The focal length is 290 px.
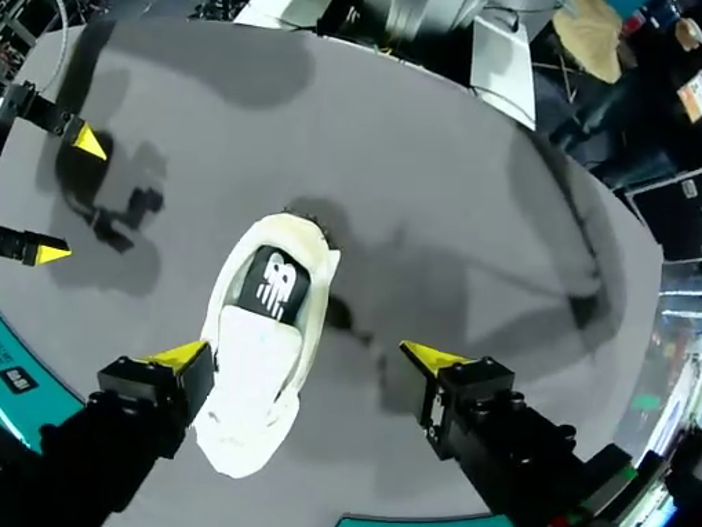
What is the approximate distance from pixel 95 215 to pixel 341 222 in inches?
12.64

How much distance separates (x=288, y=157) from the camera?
302 millimetres

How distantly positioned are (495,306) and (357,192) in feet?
0.718

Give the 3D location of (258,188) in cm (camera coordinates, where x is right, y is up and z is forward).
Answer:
(-9.9, 8.1, 29.8)

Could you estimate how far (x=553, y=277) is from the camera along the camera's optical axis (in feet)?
1.128

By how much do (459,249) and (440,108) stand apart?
0.181 meters

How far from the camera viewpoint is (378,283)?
1.024 feet

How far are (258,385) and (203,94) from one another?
340mm

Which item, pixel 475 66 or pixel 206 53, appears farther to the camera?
pixel 475 66

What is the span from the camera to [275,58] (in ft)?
0.987

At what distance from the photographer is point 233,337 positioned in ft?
0.710

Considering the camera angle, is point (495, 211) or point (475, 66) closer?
point (495, 211)

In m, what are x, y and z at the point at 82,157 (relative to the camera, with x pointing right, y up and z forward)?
(-0.380, 0.144, 0.262)

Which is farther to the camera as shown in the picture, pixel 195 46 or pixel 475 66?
pixel 475 66

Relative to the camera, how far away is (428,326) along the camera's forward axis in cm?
31.9

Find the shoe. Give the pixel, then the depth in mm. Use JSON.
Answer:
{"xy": [258, 352], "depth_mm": 218}

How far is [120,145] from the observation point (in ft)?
0.894

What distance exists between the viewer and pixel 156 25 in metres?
0.274
